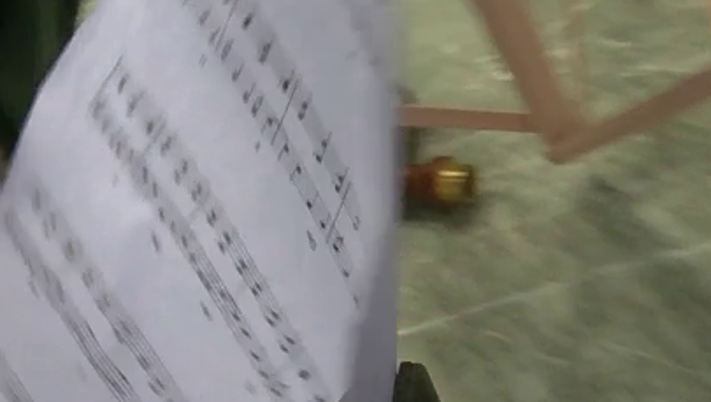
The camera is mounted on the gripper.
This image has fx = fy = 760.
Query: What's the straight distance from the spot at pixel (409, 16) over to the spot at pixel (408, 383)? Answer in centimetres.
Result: 40.6 centimetres
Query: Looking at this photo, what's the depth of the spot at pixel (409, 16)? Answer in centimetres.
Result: 50.2 centimetres
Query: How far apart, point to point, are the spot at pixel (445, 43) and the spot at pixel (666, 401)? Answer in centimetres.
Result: 26.1 centimetres
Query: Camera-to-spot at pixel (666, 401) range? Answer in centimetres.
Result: 29.2 centimetres
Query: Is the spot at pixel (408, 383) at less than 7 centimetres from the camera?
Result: No
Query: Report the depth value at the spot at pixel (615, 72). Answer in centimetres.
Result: 39.5 centimetres
